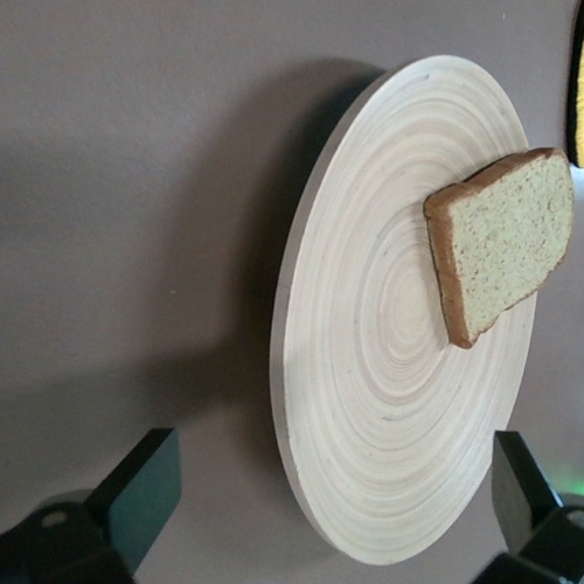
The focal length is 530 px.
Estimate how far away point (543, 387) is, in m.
0.66
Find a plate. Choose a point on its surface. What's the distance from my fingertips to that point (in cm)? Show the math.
Where the fingertips would meet: at (336, 462), depth ≈ 16.4 cm
Plate: at (379, 378), depth ≈ 32.7 cm
Forward = object depth - fingertip depth = 32.7 - 16.4 = 16.3 cm
Right of the fingertips ≈ 1.6 cm
Down from the fingertips ≈ 0.9 cm
Straight-line distance = √(forward² + right² + down²) = √(16.3² + 1.6² + 0.9²) = 16.4 cm
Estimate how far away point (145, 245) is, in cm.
20.7
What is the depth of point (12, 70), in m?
0.16
